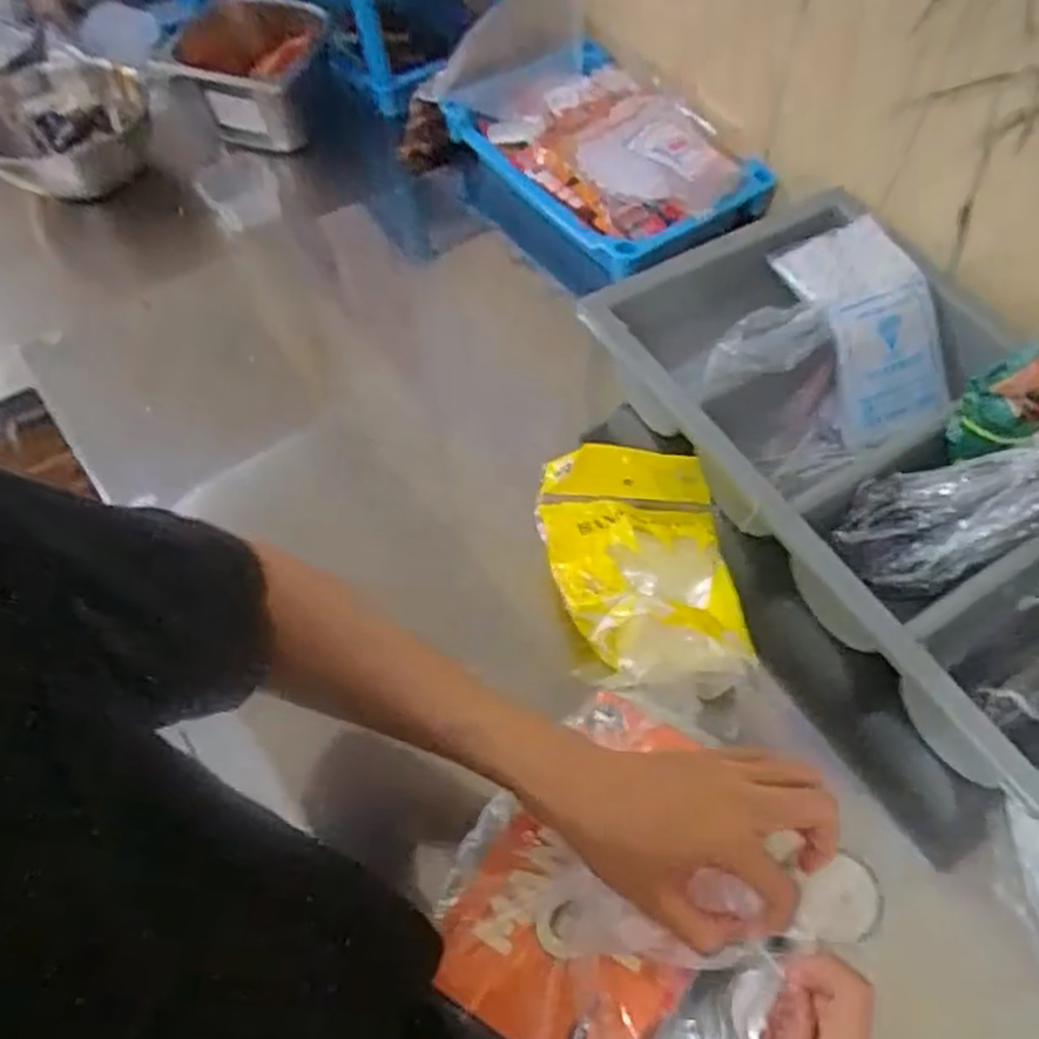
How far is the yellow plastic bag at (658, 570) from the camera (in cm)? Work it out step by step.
Endpoints: (601, 443), (672, 689)
Physical size: about 18.8 cm
Size in the image = sqrt((672 - 601)^2 + (689 - 443)^2) = 256 px
Focal length: about 830 px
Depth = focal length * physical size / size in the image = 830 * 18.8 / 256 = 61.0 cm
